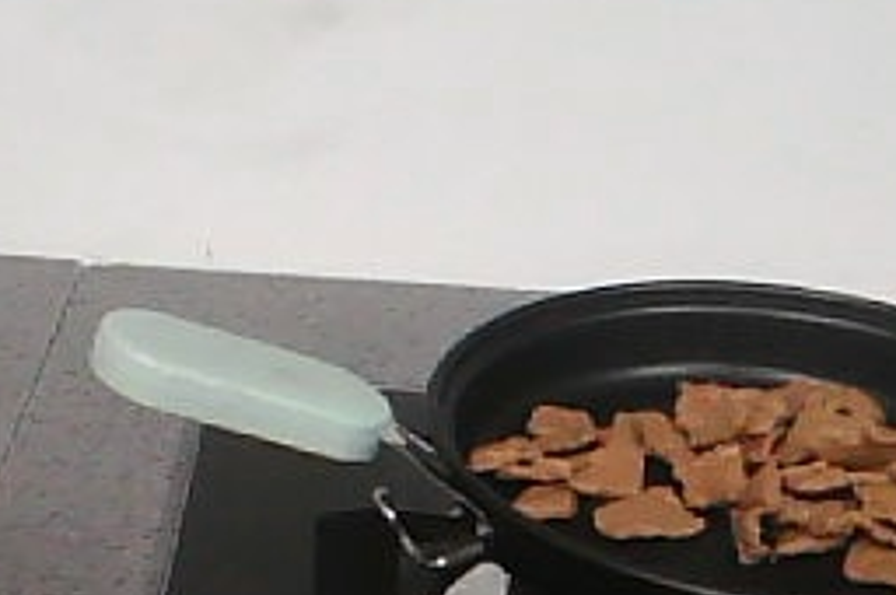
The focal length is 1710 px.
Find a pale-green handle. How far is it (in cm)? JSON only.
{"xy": [215, 376], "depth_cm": 34.8}
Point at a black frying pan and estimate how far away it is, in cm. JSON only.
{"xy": [614, 348], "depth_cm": 46.8}
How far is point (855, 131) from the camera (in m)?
0.650
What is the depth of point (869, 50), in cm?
63.3
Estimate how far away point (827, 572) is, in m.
0.390
